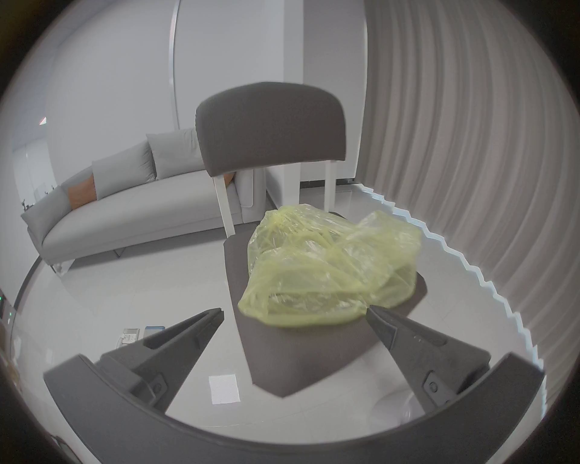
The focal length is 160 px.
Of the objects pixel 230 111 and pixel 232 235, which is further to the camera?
pixel 232 235

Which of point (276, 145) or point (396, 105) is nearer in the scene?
point (276, 145)

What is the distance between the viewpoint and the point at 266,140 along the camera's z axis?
1.055 ft

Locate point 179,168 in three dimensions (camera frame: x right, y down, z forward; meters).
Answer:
(-0.899, -0.528, 1.057)

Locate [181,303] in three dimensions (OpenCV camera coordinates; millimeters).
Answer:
(-560, 361, 665)

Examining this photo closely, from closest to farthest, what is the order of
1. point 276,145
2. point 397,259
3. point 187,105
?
point 397,259
point 276,145
point 187,105

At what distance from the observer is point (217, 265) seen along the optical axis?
0.891 meters

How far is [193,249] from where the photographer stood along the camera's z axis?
39.09 inches

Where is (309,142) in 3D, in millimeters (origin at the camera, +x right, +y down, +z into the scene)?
(50, -231, 364)

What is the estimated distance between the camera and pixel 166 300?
66.3cm

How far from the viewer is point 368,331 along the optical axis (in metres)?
0.207

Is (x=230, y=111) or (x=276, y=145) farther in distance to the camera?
(x=276, y=145)

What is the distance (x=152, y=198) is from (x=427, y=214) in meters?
2.198

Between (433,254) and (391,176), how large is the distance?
91.6cm

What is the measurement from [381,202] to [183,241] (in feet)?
6.746

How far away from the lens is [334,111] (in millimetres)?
349

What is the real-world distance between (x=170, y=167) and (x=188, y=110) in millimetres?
591

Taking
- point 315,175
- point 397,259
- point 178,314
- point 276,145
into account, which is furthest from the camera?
point 315,175

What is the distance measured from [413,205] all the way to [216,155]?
169.5 cm

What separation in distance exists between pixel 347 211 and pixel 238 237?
1254mm

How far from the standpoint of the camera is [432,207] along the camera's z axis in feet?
3.621

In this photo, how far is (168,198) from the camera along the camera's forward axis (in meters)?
0.793

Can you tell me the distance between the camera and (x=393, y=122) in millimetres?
1210
